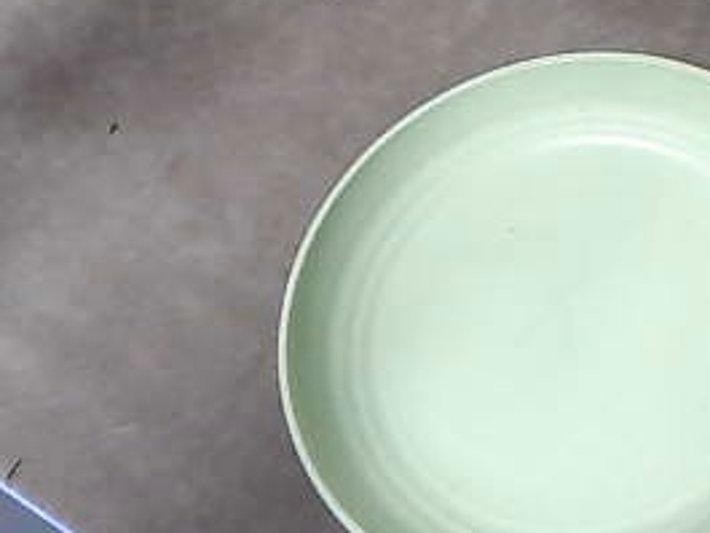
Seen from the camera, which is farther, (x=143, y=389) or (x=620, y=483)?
(x=143, y=389)

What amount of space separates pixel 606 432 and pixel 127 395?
0.189 metres

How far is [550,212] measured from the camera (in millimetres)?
439

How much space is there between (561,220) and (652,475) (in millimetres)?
97

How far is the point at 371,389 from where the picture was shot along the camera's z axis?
0.433m

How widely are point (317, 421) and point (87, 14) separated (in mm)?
270

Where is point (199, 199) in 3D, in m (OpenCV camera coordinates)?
(-0.066, -0.028, 0.509)

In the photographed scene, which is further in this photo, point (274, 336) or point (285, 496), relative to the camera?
point (274, 336)

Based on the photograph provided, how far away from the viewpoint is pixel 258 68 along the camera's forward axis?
531 millimetres

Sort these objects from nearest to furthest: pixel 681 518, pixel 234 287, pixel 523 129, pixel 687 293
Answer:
pixel 681 518 → pixel 687 293 → pixel 523 129 → pixel 234 287

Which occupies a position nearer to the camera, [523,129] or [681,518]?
[681,518]

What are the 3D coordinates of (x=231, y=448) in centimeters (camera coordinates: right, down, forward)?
(-4.6, 6.7, 45.1)

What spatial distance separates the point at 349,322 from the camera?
442 mm

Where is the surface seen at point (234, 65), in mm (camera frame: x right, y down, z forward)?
(-54, -90, 537)

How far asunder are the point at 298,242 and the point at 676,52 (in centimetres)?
16.4

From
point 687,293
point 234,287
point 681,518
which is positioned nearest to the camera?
point 681,518

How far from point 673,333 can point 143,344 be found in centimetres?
20.8

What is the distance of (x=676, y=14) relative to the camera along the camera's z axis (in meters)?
0.462

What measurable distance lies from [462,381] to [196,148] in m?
0.171

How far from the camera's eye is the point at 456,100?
0.454 metres

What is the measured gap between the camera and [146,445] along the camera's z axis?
0.466 metres

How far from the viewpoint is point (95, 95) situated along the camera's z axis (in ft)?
1.841

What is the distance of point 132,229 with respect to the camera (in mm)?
516
